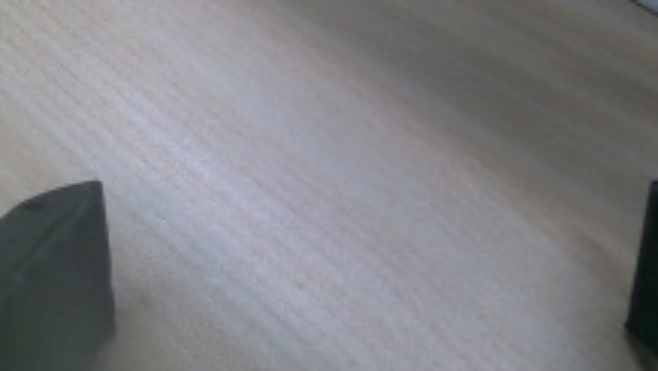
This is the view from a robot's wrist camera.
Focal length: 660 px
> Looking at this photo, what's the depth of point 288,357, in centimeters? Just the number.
9.8
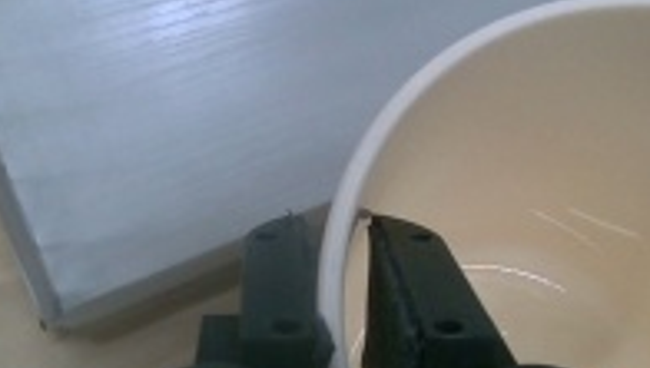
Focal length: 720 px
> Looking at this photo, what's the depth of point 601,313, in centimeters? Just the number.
19.2
